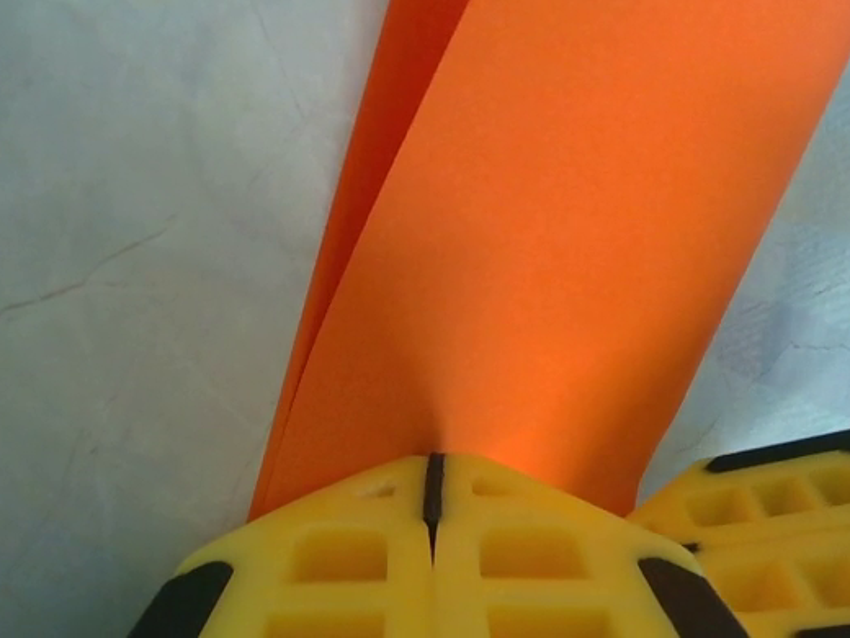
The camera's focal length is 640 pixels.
### Is the robot's tool lined up with the thin bright orange paper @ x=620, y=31, allowing 4.4 centimeters of error?
No.

### Determine the axial distance between the fingertips and the thin bright orange paper. Tell me briefly.
Looks like 1.3 centimeters.

